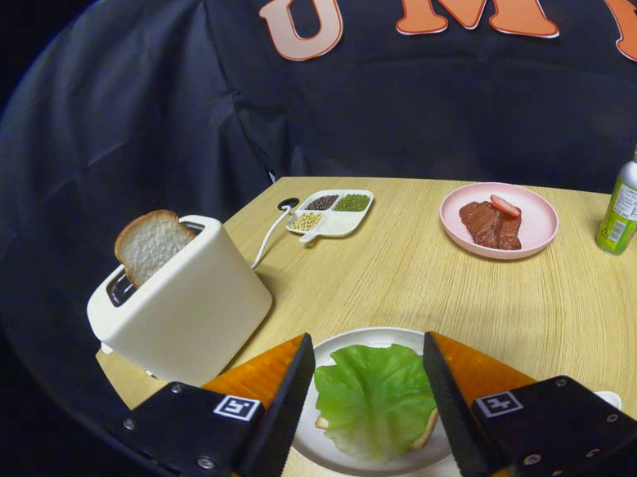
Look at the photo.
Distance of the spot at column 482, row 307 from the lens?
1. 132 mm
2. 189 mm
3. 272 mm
3
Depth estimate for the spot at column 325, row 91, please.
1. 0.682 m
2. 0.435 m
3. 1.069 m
1
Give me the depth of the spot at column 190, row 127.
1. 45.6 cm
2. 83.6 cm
2
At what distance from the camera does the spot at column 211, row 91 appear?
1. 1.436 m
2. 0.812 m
2
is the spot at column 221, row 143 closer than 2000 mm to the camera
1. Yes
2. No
1
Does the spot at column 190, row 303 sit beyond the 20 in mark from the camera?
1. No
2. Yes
1
